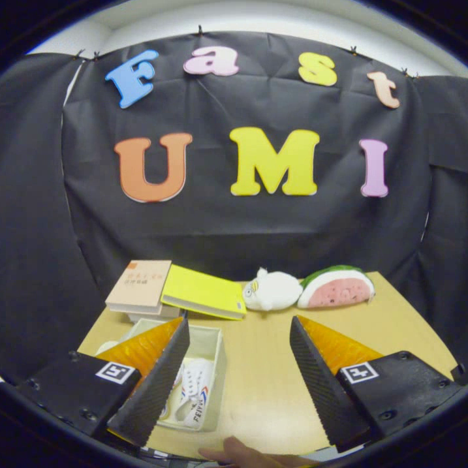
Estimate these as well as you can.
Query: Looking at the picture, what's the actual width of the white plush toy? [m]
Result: About 0.175 m
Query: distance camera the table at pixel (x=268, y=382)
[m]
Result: About 0.366 m
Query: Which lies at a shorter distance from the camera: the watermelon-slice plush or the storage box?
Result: The storage box
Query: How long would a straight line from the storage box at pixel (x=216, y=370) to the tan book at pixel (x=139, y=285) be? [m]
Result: About 0.379 m
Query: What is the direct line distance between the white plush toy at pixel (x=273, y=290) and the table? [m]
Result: About 0.318 m
